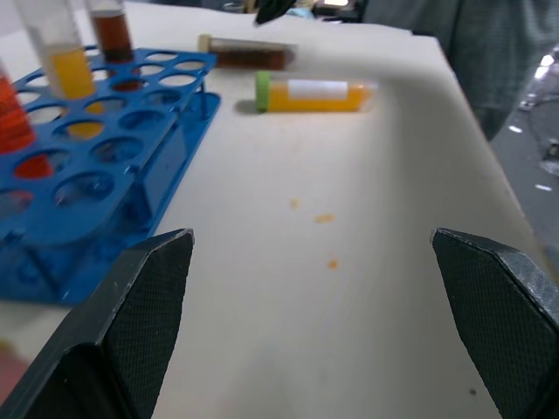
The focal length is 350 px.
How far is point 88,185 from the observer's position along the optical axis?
6.96 inches

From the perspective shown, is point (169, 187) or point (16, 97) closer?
point (16, 97)

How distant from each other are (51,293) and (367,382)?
0.151m

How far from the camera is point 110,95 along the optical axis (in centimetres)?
24.8

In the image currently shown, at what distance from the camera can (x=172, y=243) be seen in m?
0.086

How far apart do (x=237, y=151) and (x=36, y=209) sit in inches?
6.10

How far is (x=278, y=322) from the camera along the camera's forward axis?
0.535 feet

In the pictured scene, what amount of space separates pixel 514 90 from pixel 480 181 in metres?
0.698

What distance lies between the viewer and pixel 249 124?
1.033ft

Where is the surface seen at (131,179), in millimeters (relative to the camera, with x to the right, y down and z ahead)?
(-75, -16, 174)

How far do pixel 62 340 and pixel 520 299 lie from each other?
0.081 m

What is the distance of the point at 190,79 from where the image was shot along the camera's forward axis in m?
0.326

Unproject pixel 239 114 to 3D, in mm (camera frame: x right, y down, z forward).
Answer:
(-38, -91, 329)

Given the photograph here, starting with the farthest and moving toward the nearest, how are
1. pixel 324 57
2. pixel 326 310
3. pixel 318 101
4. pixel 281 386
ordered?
pixel 324 57 > pixel 318 101 > pixel 326 310 > pixel 281 386

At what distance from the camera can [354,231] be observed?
213 millimetres

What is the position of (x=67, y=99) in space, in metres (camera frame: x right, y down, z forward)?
(-0.149, -0.078, 0.239)

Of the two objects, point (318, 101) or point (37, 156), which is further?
point (318, 101)

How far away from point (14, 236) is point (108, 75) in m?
0.197

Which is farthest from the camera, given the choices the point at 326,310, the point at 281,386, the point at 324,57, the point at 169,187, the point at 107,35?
the point at 324,57

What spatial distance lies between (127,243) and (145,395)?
0.449ft

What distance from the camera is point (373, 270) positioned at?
0.190 meters

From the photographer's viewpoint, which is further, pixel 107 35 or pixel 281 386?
pixel 107 35

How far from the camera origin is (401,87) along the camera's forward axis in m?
0.400
